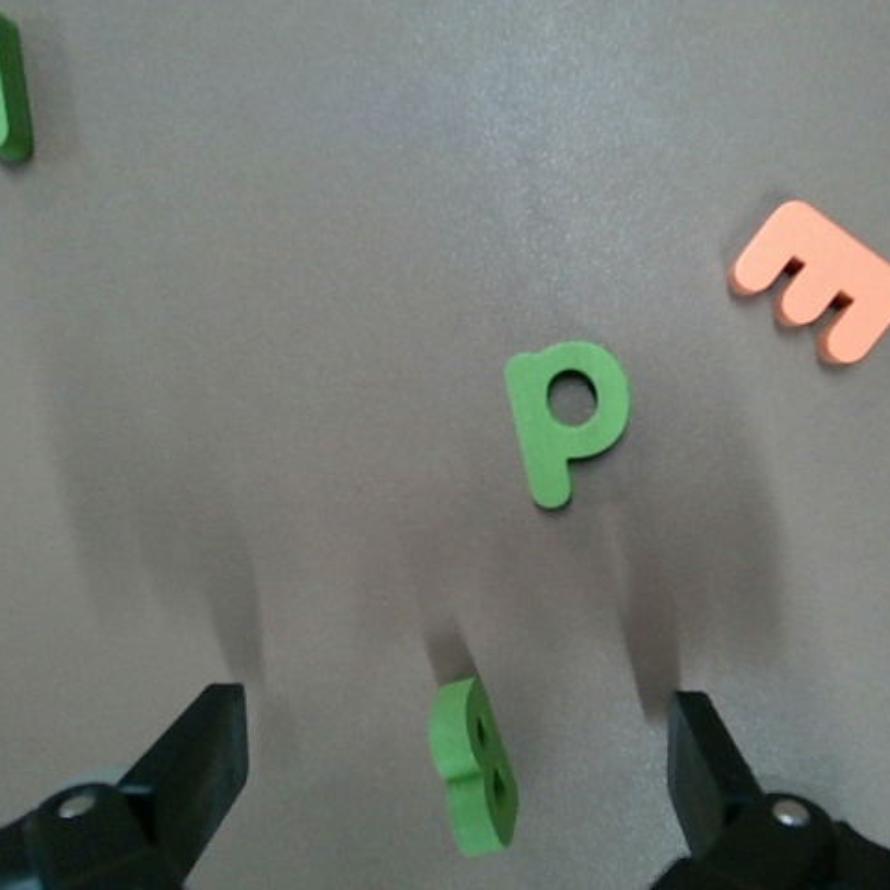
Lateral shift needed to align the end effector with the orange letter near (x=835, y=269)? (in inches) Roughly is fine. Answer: Right: 3 in
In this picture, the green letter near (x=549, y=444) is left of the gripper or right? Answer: Right
